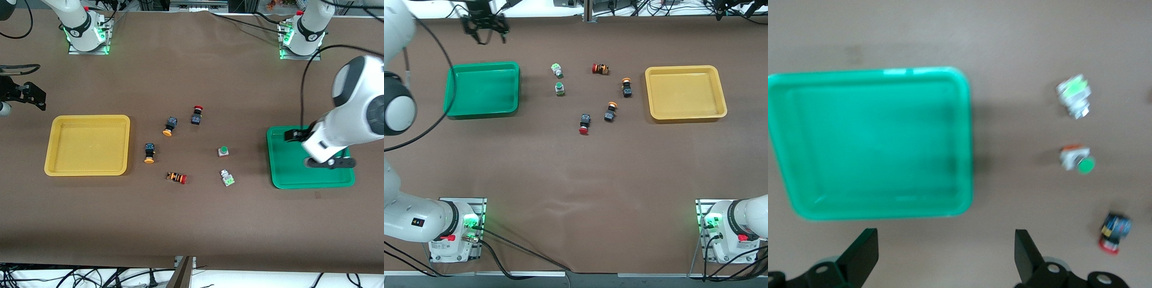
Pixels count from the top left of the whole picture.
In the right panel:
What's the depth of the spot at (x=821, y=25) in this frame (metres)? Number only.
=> 0.357
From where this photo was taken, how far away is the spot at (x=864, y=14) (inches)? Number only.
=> 13.9
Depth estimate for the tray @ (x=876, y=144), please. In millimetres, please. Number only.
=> 422
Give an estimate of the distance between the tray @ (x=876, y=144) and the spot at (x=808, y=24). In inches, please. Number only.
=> 8.3
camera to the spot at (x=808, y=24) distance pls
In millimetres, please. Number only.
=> 356
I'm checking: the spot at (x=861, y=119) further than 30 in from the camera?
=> Nope
